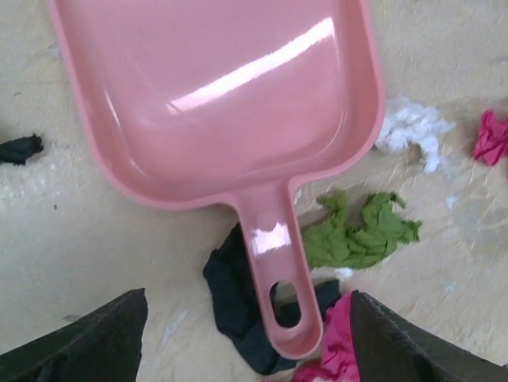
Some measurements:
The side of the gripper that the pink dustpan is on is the left.
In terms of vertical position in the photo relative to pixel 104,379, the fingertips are further up.
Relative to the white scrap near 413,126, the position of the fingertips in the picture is lower.
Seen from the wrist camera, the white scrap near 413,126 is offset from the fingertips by 9 centimeters to the right.
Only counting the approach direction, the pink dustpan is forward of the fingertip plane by 11 centimeters.
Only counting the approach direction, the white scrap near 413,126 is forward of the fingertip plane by 11 centimeters.
